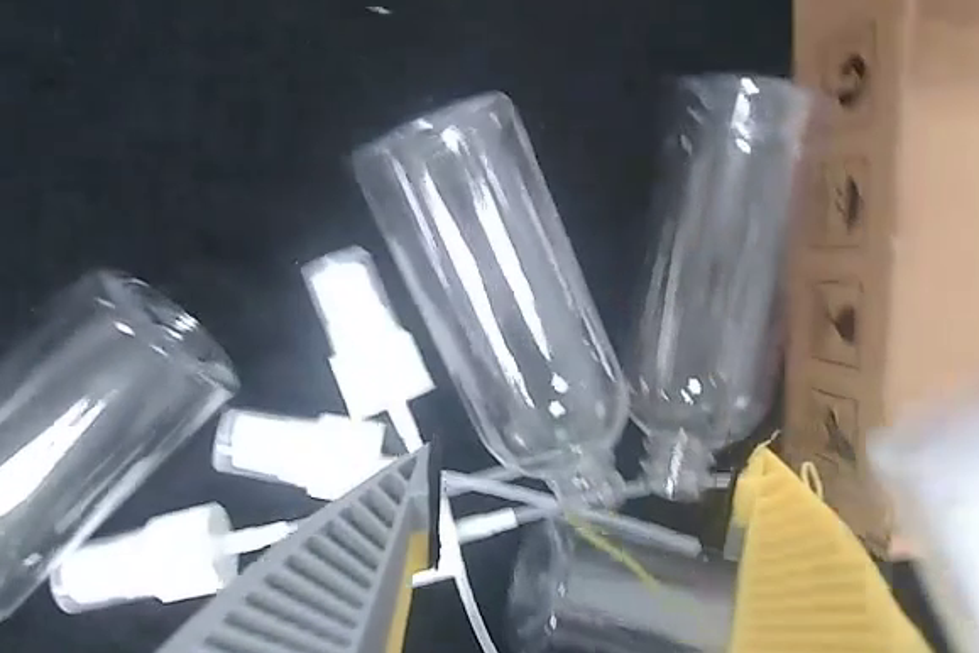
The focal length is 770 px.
the bottle at (x=452, y=181) camera depth (centimetres): 17.8
required jaw opening for the bottle at (x=452, y=181) (centimetres): 4.2
the bottle at (x=452, y=181) tip-to-tip length (centimetres): 11.2
